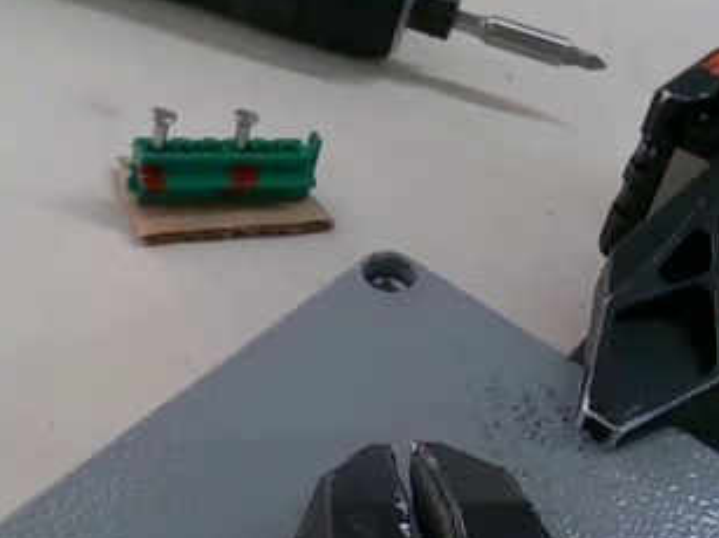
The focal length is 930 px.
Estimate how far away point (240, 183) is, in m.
0.223
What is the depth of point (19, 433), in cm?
16.9
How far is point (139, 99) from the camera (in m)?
0.250
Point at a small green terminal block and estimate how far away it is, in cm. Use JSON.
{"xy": [183, 169], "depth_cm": 21.6}
